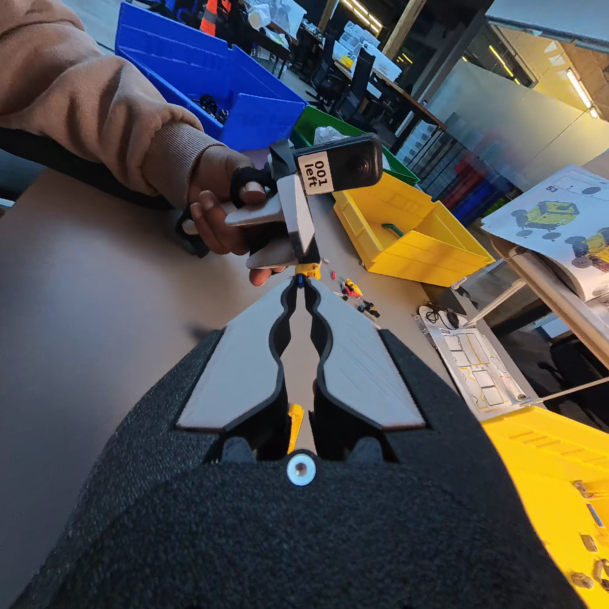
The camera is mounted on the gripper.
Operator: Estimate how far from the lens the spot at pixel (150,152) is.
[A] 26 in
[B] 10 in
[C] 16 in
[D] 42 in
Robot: B
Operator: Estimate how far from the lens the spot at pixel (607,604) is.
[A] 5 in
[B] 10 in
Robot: B
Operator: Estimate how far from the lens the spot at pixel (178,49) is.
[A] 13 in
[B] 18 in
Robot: B
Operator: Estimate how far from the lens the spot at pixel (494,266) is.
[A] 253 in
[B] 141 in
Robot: B
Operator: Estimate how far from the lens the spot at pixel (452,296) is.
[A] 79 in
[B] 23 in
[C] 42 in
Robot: B
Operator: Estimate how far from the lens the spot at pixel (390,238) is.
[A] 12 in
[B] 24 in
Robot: B
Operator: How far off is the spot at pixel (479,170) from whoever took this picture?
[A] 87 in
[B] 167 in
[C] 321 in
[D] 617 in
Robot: B
